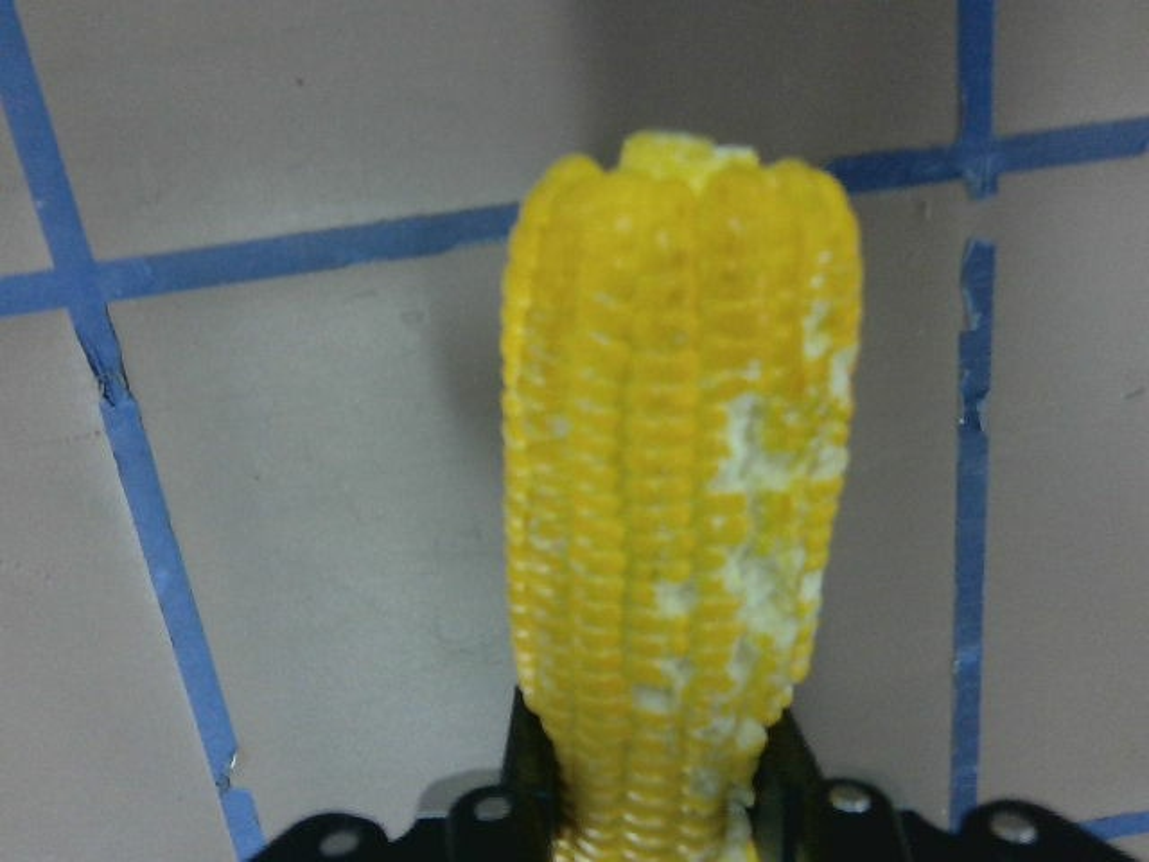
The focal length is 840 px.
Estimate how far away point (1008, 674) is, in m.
0.256
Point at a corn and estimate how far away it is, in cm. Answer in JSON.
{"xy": [684, 282], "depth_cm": 11.8}
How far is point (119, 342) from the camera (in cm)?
20.1
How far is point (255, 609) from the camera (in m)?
0.228
